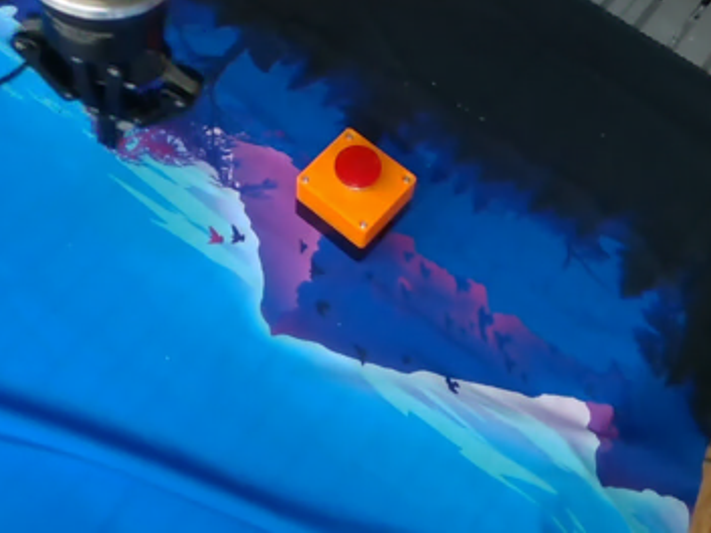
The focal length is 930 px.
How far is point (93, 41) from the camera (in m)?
0.525
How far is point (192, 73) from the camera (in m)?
0.591
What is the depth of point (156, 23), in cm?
54.1
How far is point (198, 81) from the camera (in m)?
0.590
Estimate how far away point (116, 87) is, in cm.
58.7
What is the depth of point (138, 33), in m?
0.531
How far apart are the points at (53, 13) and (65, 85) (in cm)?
10.2
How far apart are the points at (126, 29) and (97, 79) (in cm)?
8.4
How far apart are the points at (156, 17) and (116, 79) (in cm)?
5.9
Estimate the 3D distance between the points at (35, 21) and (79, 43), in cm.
8.0
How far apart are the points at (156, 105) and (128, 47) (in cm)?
6.7
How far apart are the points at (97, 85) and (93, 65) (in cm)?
2.3
